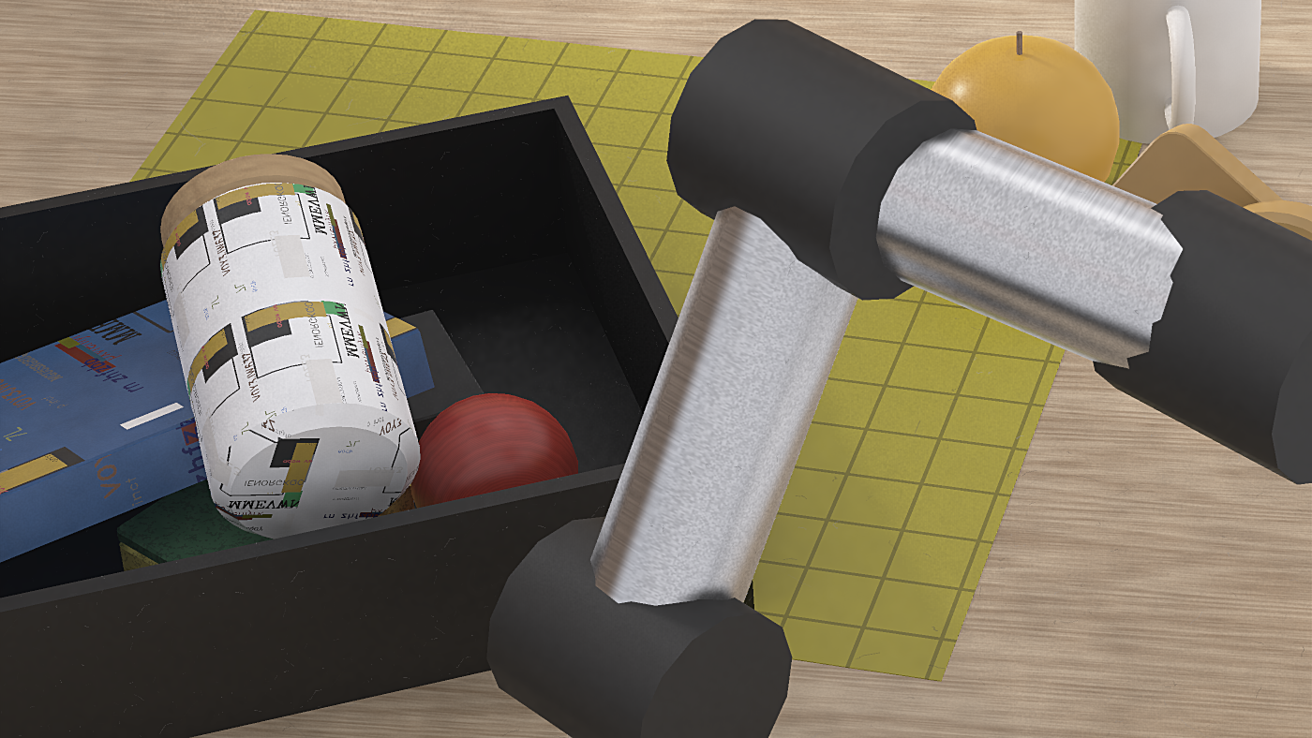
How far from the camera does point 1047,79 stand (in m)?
1.634

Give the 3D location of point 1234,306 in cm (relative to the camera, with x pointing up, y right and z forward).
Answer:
(1.9, 17.4, 119.4)

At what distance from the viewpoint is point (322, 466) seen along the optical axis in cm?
143.3

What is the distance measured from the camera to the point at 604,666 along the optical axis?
1.269 metres

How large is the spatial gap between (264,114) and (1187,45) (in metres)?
0.419

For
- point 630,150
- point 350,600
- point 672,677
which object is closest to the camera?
point 672,677

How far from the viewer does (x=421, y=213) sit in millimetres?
1648

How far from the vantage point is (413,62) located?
1818 millimetres

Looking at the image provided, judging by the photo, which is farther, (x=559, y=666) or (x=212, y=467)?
(x=212, y=467)

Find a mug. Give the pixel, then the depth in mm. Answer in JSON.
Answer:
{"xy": [1174, 61], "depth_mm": 1663}

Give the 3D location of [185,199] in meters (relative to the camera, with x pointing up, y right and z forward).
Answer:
(0.064, -0.177, 1.493)

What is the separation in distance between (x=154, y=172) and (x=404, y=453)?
362 millimetres

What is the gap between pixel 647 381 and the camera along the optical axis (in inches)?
61.32

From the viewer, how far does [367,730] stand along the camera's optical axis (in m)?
1.442

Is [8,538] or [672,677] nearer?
[672,677]

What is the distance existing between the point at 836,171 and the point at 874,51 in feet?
1.935

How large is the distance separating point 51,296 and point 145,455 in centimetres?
19.5

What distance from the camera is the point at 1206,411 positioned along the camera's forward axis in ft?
3.961
